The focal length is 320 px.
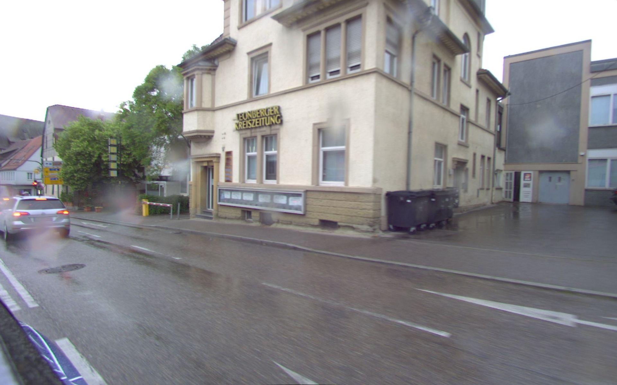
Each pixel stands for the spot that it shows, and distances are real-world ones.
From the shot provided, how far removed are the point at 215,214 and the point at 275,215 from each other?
4.08 metres

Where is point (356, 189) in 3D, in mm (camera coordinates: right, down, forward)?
(1631, -54, 9918)

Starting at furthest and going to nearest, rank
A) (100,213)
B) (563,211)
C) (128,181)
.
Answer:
(128,181) > (100,213) > (563,211)

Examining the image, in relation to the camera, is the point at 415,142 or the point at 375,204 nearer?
the point at 375,204

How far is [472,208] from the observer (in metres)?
17.0

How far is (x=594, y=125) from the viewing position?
19.6 meters

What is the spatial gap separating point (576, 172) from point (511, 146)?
3.96m

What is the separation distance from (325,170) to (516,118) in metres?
18.3

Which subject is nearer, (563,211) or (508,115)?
(563,211)

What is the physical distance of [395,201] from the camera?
10047 millimetres

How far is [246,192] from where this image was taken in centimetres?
1359

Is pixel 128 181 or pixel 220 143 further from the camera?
pixel 128 181

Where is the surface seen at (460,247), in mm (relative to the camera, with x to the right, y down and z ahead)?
(3772, 1310, 7712)

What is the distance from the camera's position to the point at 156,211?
23.0m

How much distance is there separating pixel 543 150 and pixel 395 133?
16.9 metres

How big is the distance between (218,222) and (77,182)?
25.6 metres

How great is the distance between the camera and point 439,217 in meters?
10.7

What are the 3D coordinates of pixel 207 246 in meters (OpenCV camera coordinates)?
(-4.96, 2.79, 16.57)

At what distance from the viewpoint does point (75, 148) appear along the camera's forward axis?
30778mm

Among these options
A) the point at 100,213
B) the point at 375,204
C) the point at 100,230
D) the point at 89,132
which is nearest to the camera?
the point at 375,204

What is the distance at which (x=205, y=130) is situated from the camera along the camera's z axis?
15.4 meters

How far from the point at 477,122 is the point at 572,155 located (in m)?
8.40

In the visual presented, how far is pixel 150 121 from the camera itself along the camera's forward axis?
20746mm
